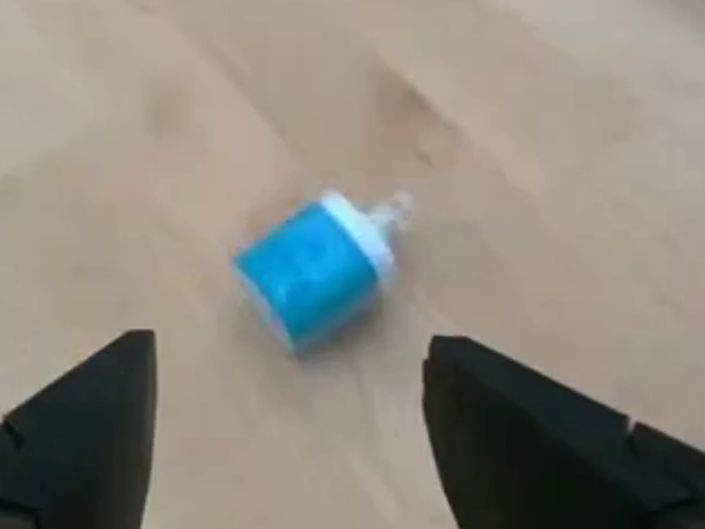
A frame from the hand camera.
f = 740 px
Q: I'd like the distance from the camera to the surface at (80, 525). Report lengths in centimetres. A rough figure will do.
A: 7 cm
Q: From where the camera sits, does the surface at (325, 105) lie nearer than the surface at (649, 486)?
A: no
Q: So how far is the surface at (105, 87) from the surface at (325, 105) in centimetres? A rough figure will do.
A: 8 cm
